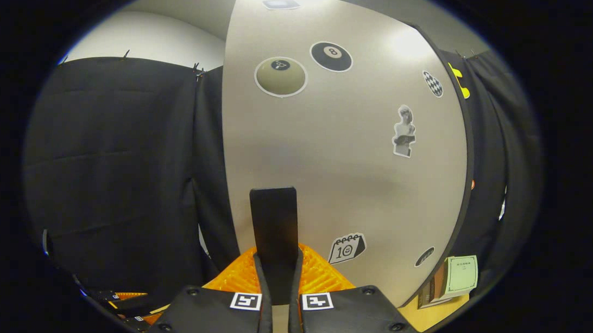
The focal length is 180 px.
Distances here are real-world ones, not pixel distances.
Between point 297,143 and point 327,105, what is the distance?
0.162 ft

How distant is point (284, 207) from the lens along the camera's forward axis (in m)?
0.105

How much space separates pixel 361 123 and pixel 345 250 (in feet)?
0.467

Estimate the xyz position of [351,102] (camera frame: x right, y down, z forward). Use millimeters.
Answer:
(52, -68, 148)

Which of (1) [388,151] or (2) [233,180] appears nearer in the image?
(2) [233,180]

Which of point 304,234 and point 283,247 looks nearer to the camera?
point 283,247

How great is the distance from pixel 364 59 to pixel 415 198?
18.7 cm

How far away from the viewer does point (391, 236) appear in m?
0.162

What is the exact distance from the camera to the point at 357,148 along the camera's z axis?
151 mm

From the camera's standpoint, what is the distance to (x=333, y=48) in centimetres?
14.6

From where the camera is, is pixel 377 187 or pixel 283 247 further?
pixel 377 187

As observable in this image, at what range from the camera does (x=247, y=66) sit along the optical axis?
13.2 centimetres

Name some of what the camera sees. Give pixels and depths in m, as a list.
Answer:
- stickered door (354, 158): 0.152 m

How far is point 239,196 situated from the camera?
0.436 ft

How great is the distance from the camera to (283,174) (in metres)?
0.141

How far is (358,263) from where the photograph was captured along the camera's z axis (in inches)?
6.25

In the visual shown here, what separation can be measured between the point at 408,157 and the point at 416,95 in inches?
3.67

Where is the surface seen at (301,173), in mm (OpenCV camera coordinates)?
(4, 7, 144)
